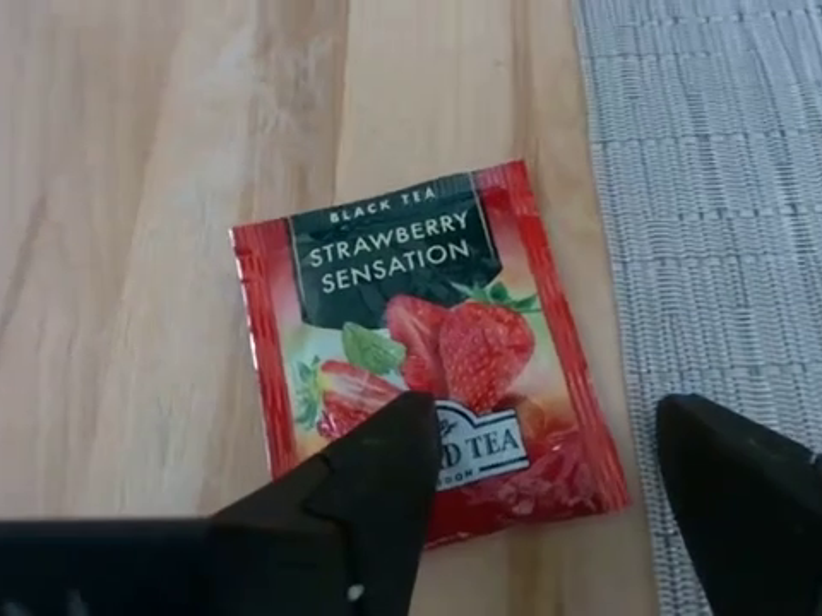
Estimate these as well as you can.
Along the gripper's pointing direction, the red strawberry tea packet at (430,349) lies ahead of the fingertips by 6 mm.
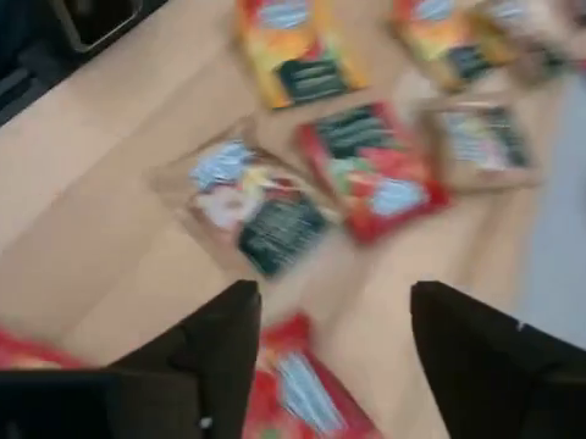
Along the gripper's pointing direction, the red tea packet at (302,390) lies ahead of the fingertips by 31 mm.
